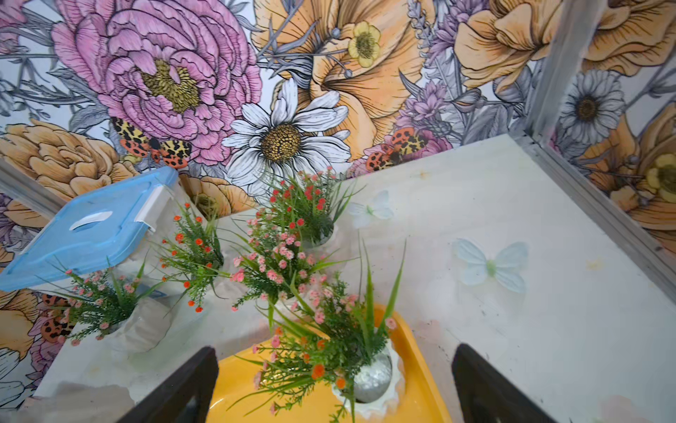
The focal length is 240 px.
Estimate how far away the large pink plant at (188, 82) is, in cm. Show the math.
Real size ≈ 32.2 cm
Endpoints: (87, 82), (261, 82)
Size in pixels = 261 − 87 = 174 px
Depth = focal length × real size ÷ size in pixels = 240 × 32.2 ÷ 174 = 44.4 cm
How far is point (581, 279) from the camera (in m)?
0.33
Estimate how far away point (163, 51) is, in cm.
41.8
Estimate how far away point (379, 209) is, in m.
0.51
